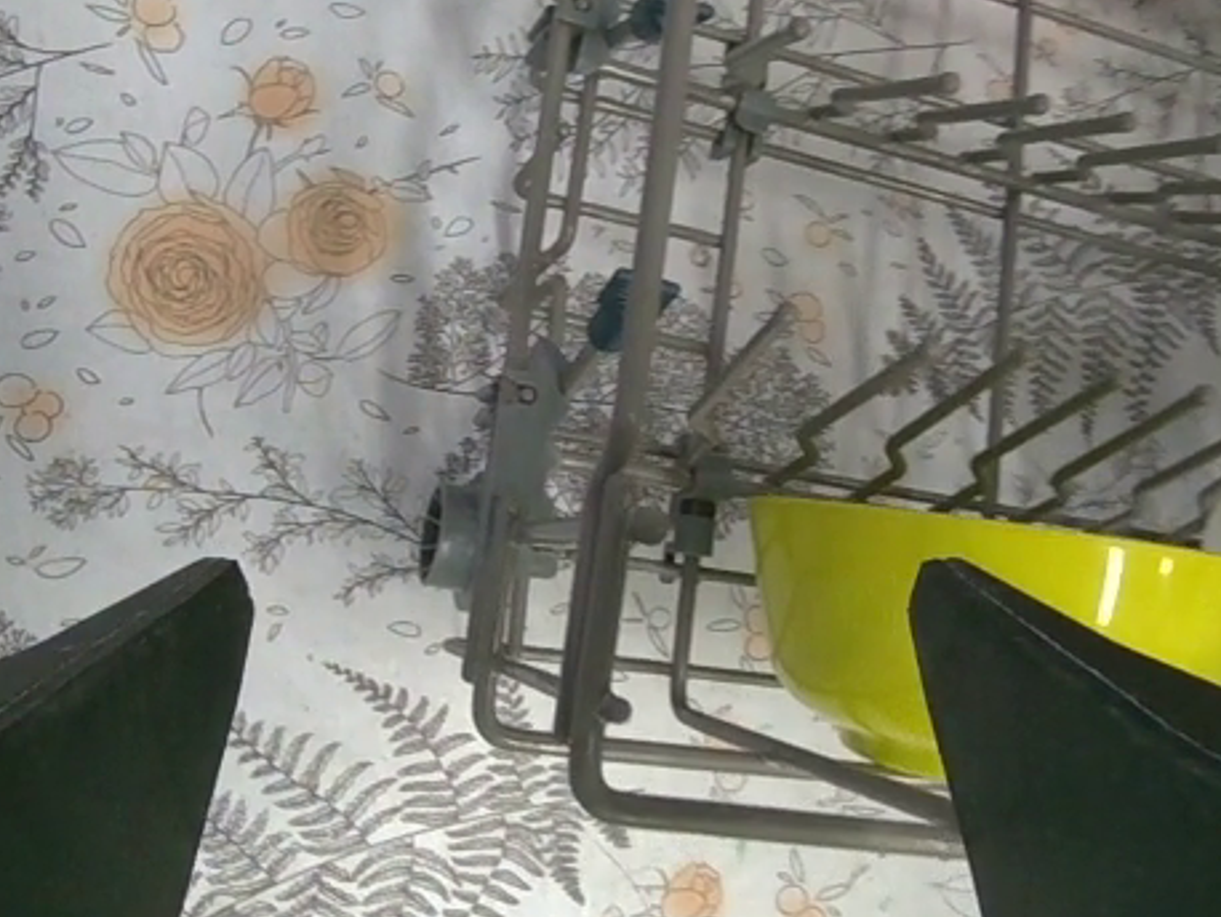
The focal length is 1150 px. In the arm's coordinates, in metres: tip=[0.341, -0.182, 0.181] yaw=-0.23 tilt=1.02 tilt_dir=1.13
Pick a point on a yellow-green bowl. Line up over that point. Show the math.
Yellow-green bowl: at (1174, 601)
Spot straight below the gripper: (559, 569)
Gap right in the image ≈ 0.120 m
Gap up in the image ≈ -0.007 m
Image right, in the arm's axes = (cos(yaw), sin(yaw)) = (cos(-0.23), sin(-0.23)) = (0.974, -0.228)
Image up, in the arm's axes = (-sin(yaw), cos(yaw)) = (0.228, 0.974)
Move = gap right * image right + gap up * image up = 0.120 * (0.974, -0.228) + (-0.007) * (0.228, 0.974) = (0.115, -0.034) m
New position = tip + move = (0.341, -0.182) + (0.115, -0.034) = (0.456, -0.216) m
Length of the move = sqrt(0.115^2 + (-0.034)^2) = 0.120 m
Lined up before the move (within 0.02 m)? 0.120 >= 0.02, so no
